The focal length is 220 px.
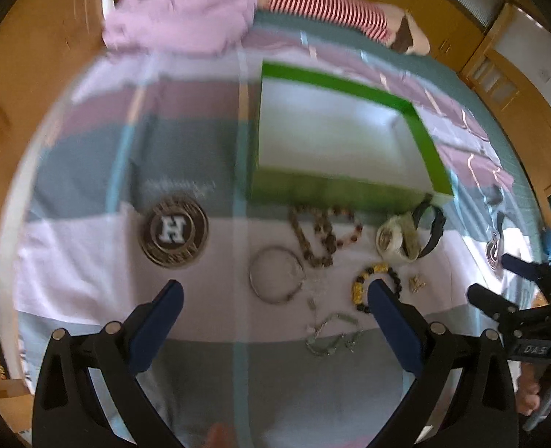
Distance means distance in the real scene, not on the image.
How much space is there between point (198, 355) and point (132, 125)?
1.048 ft

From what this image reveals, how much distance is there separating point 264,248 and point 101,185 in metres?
0.23

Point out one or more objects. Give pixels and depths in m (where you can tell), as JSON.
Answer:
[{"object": "silver bangle", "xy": [274, 275]}, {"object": "white watch", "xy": [395, 238], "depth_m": 0.234}, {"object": "empty green box", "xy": [425, 142], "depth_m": 0.288}, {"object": "black watch", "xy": [433, 227], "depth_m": 0.224}, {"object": "thin chain", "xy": [329, 337]}, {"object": "black-and-gold bead bracelet", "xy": [359, 288]}]

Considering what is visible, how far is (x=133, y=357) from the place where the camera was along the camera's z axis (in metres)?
0.06

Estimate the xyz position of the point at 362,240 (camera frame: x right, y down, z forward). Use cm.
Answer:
(10.7, 2.1, 26.4)

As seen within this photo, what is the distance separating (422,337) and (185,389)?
215mm

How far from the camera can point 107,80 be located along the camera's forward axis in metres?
0.29

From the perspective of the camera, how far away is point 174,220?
0.23 m

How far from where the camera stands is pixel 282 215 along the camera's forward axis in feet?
0.84

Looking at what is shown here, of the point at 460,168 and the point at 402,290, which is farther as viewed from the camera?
the point at 460,168

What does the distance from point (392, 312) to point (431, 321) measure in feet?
0.81

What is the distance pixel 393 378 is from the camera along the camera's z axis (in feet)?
0.66

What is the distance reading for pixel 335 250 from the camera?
24.4 cm

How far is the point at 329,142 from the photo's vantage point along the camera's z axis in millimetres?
313

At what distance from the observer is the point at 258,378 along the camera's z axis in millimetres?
185

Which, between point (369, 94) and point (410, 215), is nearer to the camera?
point (410, 215)

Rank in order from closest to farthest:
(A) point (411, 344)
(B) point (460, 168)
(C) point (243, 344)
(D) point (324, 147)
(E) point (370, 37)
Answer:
(A) point (411, 344), (C) point (243, 344), (D) point (324, 147), (B) point (460, 168), (E) point (370, 37)

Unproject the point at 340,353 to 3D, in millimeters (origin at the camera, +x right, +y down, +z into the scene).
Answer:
(70, 141, 208)
